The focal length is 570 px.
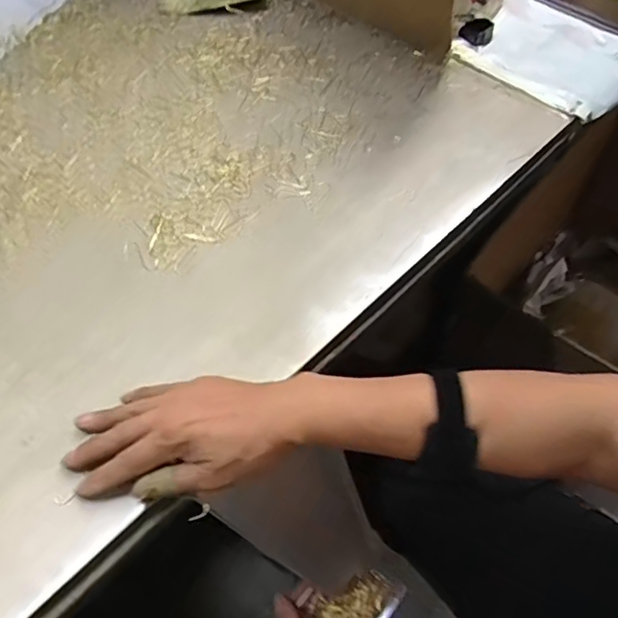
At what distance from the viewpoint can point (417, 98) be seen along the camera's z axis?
645 mm

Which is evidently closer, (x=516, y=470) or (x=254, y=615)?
(x=516, y=470)

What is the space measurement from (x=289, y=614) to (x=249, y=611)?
47.7 centimetres

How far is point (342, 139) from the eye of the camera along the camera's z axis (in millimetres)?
606

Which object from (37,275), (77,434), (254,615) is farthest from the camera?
(254,615)

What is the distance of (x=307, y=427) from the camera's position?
37.8 centimetres

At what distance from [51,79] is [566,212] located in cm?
106.5

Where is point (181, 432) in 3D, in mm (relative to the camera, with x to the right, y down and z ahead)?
(-82, 79, 375)

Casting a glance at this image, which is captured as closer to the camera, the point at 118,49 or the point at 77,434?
the point at 77,434

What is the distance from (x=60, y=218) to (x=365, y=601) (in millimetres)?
446

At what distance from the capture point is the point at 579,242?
4.413 ft

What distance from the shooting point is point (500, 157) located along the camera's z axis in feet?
1.98

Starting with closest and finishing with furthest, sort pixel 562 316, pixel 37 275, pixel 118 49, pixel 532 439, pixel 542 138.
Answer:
pixel 532 439 < pixel 37 275 < pixel 542 138 < pixel 118 49 < pixel 562 316

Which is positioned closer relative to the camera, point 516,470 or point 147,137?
point 516,470

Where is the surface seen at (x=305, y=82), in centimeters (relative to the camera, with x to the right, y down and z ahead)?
(-0.4, -26.8, 66.9)

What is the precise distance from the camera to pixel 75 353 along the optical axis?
18.59 inches

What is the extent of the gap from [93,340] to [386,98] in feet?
1.34

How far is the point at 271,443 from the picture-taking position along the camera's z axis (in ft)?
1.23

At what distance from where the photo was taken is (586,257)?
4.433 ft

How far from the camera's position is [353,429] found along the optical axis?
37.6 cm

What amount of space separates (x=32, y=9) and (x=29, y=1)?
0.057 feet

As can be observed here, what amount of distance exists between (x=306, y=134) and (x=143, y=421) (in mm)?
358

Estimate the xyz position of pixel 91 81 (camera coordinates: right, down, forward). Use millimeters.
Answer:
(-258, -270, 683)
